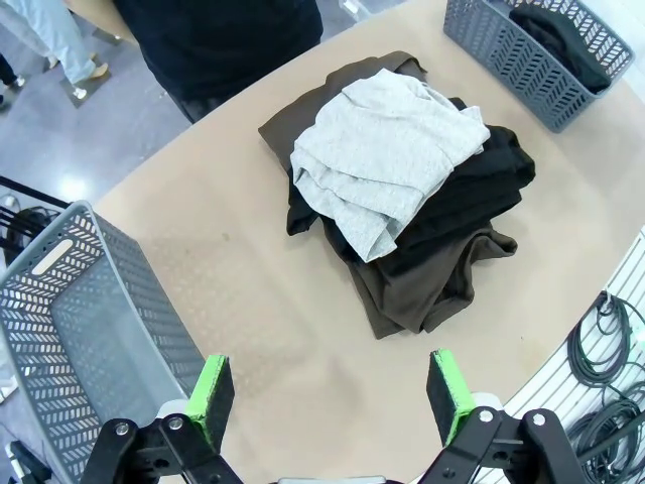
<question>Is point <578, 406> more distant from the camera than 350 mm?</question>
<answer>yes</answer>
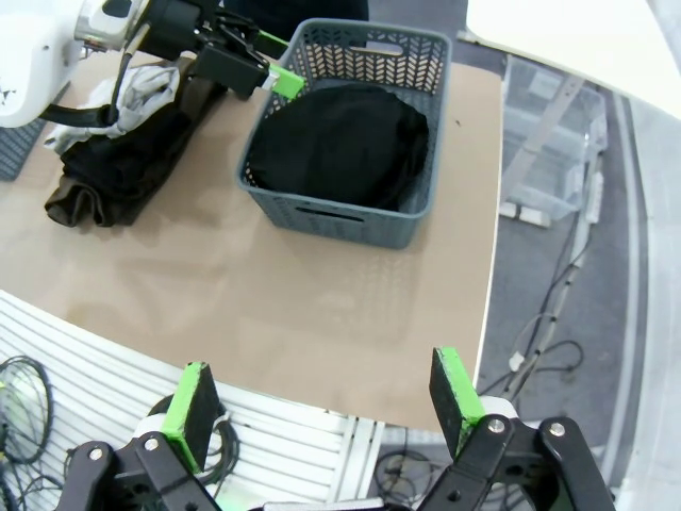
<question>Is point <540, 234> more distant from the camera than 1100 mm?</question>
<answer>yes</answer>
